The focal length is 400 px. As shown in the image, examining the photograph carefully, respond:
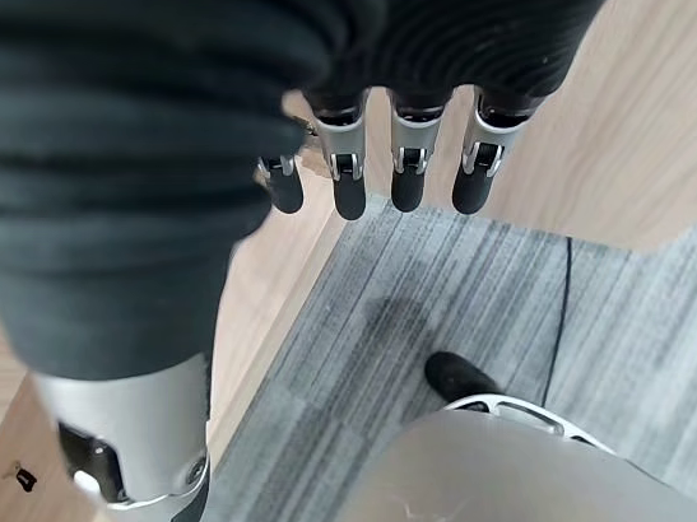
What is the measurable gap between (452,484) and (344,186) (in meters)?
0.138

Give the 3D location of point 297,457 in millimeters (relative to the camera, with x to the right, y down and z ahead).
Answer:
(-77, 297, 581)

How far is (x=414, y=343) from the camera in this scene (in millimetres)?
593

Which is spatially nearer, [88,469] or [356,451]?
[88,469]

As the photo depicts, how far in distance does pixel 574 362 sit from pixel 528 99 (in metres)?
0.540

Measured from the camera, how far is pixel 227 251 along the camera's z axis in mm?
64

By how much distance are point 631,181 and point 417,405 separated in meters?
0.371

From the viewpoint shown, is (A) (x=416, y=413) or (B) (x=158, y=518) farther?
(A) (x=416, y=413)

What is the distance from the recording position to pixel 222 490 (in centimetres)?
58.7

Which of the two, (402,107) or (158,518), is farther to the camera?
(402,107)

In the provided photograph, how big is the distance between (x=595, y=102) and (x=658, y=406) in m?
0.425

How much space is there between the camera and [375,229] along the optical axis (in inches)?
25.39

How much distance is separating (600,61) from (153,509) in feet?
1.191

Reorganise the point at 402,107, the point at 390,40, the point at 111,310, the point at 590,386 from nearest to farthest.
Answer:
the point at 111,310
the point at 390,40
the point at 402,107
the point at 590,386

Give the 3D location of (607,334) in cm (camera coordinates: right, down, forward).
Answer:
(35.1, 10.1, 55.7)

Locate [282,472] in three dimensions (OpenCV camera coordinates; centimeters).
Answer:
(-10.0, 32.1, 57.9)

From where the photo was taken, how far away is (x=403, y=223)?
25.15 inches

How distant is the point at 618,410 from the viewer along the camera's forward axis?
1.753 ft

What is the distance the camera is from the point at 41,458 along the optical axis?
1.858 feet

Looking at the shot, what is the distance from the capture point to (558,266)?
1.920 feet

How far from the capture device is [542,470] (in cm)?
15.9

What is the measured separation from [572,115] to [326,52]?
36.0cm

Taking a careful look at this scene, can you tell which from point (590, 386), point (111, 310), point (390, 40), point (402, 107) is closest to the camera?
point (111, 310)
